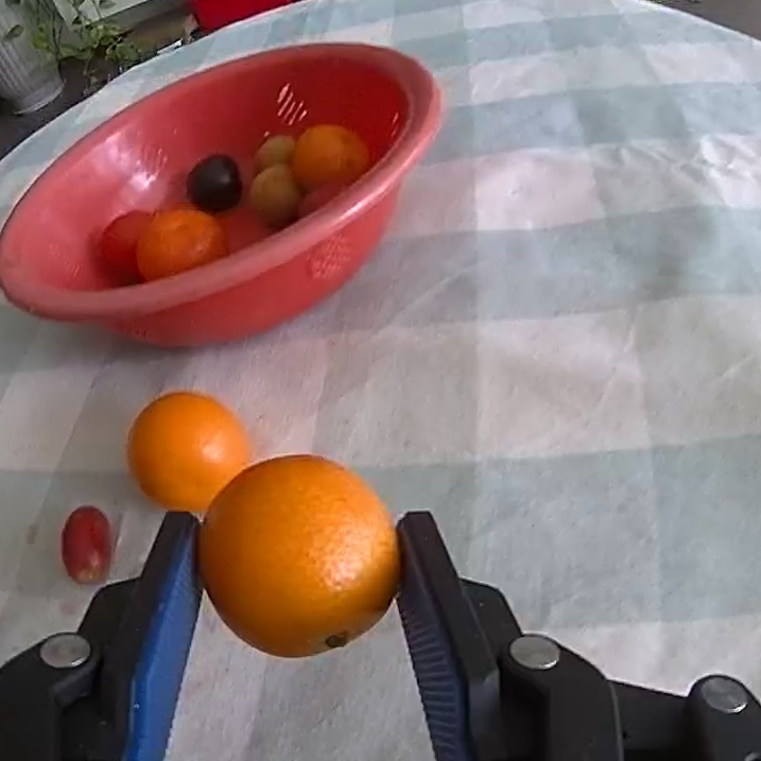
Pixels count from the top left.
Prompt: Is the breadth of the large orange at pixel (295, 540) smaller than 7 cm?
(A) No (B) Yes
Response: B

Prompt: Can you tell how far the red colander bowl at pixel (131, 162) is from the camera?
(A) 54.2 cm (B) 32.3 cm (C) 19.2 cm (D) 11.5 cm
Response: B

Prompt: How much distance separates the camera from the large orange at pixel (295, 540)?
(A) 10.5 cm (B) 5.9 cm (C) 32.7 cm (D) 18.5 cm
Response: A

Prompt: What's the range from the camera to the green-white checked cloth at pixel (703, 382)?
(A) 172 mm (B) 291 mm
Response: A

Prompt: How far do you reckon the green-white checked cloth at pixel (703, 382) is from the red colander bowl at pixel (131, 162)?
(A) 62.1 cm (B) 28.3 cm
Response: B

